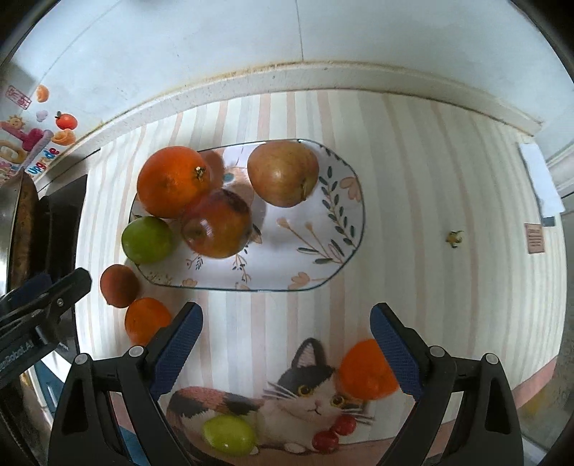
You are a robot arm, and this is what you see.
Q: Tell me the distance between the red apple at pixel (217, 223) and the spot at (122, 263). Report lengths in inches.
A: Approximately 7.9 inches.
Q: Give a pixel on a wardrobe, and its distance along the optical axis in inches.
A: I can't tell, because I don't see any wardrobe.
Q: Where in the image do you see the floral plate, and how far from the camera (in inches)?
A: (333, 229), 8.6 inches
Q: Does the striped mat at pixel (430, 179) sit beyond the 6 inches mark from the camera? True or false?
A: True.
